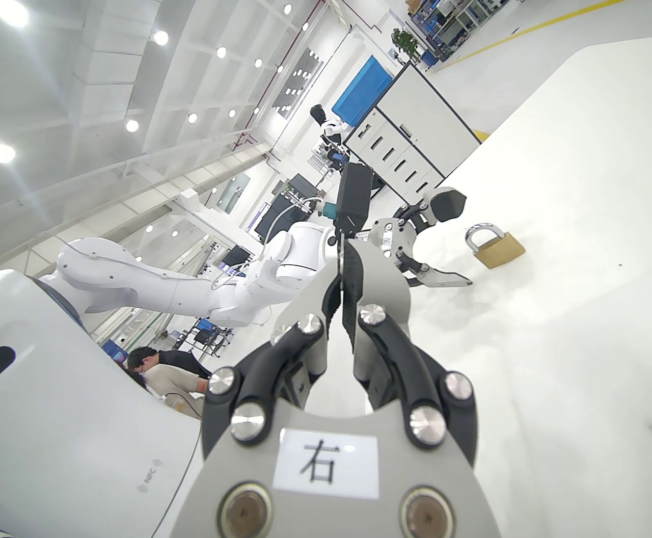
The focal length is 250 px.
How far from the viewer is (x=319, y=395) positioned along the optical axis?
1626 mm

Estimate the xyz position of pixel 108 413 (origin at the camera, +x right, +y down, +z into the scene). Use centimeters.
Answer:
(-29.7, 21.7, 29.5)

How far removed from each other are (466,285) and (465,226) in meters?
0.136

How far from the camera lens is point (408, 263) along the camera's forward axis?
0.970 ft

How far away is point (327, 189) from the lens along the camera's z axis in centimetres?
603.1

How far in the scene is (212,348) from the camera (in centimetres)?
516.7

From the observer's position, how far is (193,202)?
5581 millimetres

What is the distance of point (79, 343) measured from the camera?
31.8 centimetres

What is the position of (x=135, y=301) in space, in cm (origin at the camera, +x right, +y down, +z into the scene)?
(-39.3, 9.8, 47.4)

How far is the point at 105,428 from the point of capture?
28.1cm

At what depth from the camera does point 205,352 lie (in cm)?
508.6

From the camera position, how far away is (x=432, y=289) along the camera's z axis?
0.369 m

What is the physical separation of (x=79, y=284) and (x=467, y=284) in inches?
24.72

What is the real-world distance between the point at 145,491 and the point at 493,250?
52.1 centimetres

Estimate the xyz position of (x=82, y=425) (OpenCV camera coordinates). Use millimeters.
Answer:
(-308, 216, 264)
